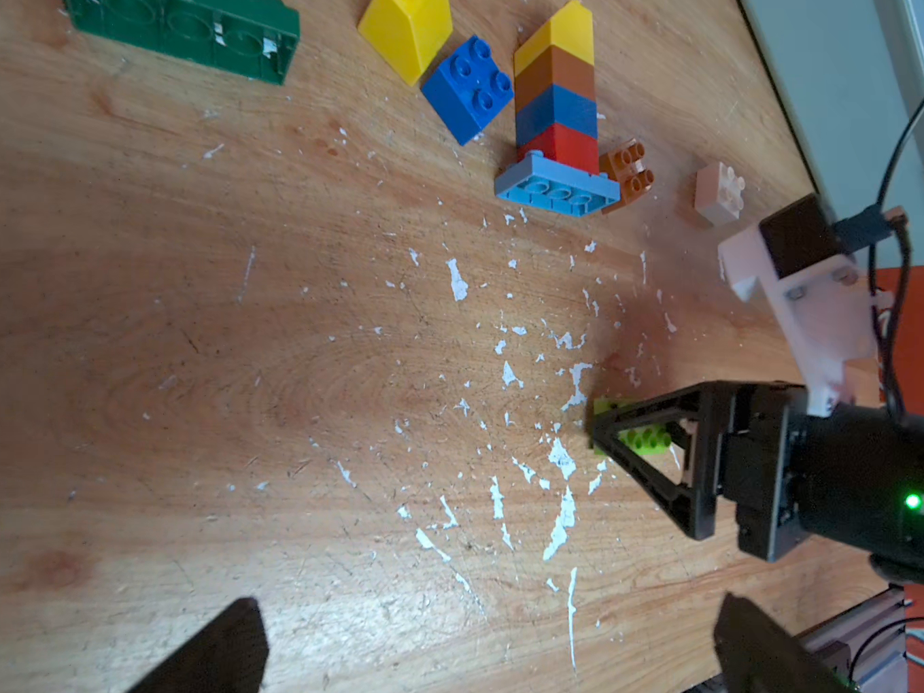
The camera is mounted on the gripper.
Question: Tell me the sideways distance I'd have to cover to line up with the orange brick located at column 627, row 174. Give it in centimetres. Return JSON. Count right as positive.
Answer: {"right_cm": 8.7}

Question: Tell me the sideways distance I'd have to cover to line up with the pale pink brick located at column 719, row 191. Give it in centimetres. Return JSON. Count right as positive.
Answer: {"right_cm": 17.5}

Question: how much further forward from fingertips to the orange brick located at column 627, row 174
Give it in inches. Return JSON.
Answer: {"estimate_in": 9.3}

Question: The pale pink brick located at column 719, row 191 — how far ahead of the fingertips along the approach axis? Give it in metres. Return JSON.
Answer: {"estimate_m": 0.297}

